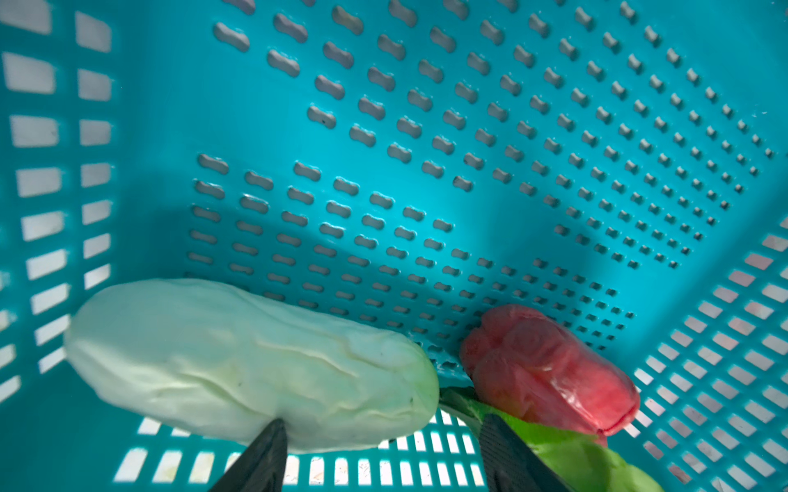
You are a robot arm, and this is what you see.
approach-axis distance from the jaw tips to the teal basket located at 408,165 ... 0.05 meters.
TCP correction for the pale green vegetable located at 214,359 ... 0.05 meters to the left, 0.03 meters up.
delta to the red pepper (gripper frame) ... 0.07 meters to the right, 0.00 meters up, 0.02 meters forward.
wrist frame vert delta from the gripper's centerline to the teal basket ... 0.07 meters up.
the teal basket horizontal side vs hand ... Right.
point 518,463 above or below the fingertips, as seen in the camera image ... Below.
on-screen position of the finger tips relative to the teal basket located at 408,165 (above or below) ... Below.
